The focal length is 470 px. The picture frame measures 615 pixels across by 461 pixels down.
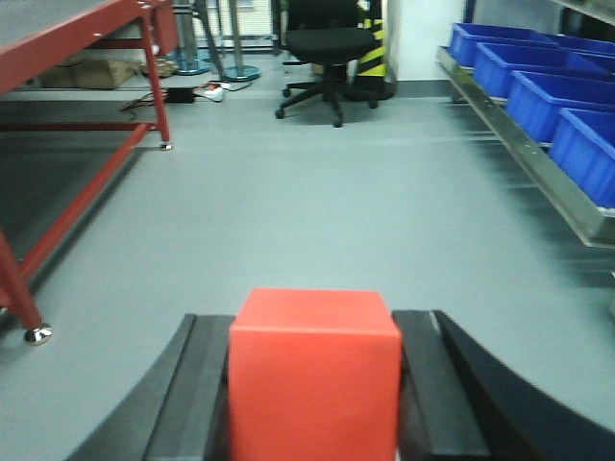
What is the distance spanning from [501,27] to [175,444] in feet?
9.90

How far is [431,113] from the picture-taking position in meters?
2.86

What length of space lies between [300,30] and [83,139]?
4.713ft

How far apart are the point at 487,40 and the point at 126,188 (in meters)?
1.89

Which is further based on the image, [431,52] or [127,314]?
[431,52]

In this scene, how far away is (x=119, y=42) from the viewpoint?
224.2cm

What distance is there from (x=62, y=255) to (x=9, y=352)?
0.46 metres

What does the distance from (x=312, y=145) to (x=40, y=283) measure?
1443mm

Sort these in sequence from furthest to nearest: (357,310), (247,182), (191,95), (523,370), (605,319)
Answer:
(191,95) > (247,182) > (605,319) > (523,370) > (357,310)

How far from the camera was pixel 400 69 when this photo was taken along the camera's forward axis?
3.04 meters

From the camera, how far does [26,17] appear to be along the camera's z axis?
156.8 centimetres

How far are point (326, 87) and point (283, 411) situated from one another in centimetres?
287.6

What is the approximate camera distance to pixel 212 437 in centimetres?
8.3

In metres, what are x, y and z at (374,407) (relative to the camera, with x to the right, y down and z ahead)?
(0.013, 0.040, 0.096)

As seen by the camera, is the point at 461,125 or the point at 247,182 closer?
the point at 247,182

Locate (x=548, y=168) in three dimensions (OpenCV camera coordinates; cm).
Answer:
(75.8, -13.9, 151.1)

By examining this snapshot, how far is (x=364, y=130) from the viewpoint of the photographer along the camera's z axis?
8.873 feet

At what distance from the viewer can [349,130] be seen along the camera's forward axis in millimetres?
2712

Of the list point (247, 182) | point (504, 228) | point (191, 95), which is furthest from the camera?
point (191, 95)

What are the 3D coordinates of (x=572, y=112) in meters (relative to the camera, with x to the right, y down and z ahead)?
(0.831, -0.314, 1.507)

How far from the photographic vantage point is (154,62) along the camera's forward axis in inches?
90.72

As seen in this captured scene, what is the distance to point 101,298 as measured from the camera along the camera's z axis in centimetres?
158.8

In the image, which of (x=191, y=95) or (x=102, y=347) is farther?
(x=191, y=95)
